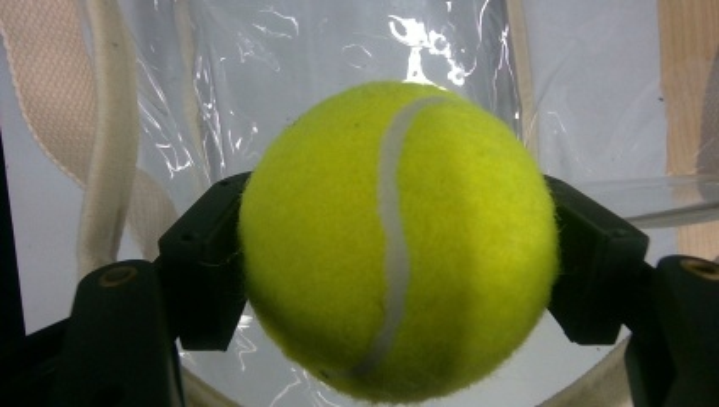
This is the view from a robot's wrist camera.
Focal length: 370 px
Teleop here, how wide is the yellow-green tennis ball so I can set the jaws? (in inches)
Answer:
2.5 inches
